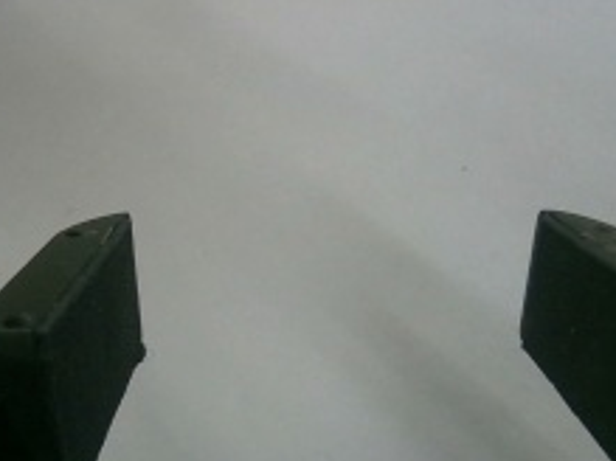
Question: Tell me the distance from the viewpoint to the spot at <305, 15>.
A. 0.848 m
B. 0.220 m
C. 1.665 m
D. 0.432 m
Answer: B. 0.220 m

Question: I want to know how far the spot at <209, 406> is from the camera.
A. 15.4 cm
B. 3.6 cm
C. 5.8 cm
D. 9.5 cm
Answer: A. 15.4 cm

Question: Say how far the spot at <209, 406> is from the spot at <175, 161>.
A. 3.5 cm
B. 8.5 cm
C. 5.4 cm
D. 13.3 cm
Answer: B. 8.5 cm

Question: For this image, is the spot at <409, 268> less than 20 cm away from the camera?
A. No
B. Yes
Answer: B. Yes

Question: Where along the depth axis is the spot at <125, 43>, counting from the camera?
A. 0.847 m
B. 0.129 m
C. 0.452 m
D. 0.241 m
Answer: D. 0.241 m

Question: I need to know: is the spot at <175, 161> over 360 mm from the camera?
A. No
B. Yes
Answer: A. No

